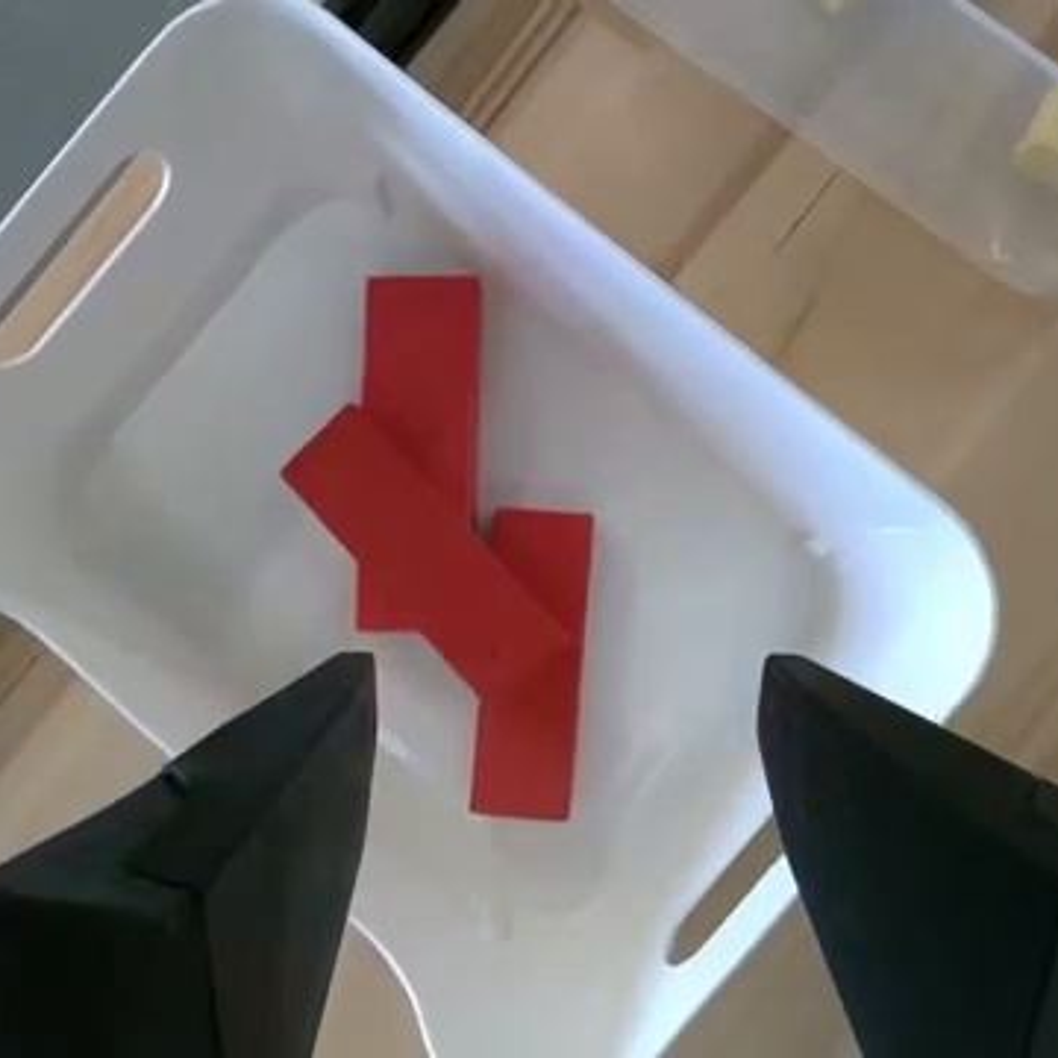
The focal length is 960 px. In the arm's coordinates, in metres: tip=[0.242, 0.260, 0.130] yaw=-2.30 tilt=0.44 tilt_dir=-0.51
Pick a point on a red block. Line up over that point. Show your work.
Red block: pixel (527, 715)
Going straight down, the gripper lands at: (594, 653)
Error right in the picture ≈ -0.016 m
Error up in the picture ≈ -0.015 m
Picture right, in the arm's axes = (cos(yaw), sin(yaw)) = (cos(-2.30), sin(-2.30)) = (-0.666, -0.746)
Picture up, in the arm's axes = (-sin(yaw), cos(yaw)) = (0.746, -0.666)
Move = error right · picture right + error up · picture up = -0.016 · (-0.666, -0.746) + (-0.015) · (0.746, -0.666) = (-0.001, 0.022) m
New position = tip + move = (0.242, 0.260) + (-0.001, 0.022) = (0.241, 0.282) m
Distance to move = √((-0.001)² + 0.022²) = 0.022 m
Already lined up (within 0.02 m)? 0.022 ≥ 0.02, so no
